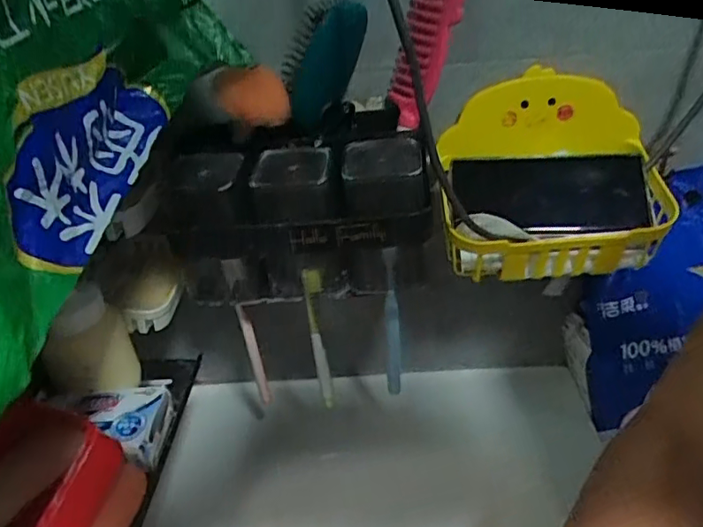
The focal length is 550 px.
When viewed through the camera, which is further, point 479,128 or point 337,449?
point 337,449

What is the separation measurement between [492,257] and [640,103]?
219 mm

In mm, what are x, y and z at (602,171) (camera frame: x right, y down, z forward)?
(226, -83, 496)

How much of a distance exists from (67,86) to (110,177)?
1.90 inches

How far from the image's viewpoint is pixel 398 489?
0.62 m

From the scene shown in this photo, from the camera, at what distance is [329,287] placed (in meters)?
0.47

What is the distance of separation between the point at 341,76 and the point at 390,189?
19.4cm

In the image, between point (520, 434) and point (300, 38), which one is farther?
point (520, 434)

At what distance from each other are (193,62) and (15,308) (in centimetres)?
25.1

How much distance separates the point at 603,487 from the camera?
1.255 feet

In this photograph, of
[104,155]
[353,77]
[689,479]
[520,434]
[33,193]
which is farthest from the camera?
[520,434]

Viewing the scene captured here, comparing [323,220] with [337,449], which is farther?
[337,449]

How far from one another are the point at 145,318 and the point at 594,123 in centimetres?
45.0

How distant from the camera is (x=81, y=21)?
294 mm

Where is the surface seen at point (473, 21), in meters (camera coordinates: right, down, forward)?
(0.102, -0.203, 0.461)

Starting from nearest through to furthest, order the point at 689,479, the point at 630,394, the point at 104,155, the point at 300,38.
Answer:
the point at 104,155 < the point at 689,479 < the point at 300,38 < the point at 630,394

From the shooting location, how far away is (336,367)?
0.68m

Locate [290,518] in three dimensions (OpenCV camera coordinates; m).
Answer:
(-0.065, 0.273, 0.587)

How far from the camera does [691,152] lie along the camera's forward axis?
1.751ft

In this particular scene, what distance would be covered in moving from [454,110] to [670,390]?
29.1cm

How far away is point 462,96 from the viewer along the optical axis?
50.0cm

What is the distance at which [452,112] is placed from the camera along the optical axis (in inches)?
20.00

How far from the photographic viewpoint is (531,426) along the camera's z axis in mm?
643
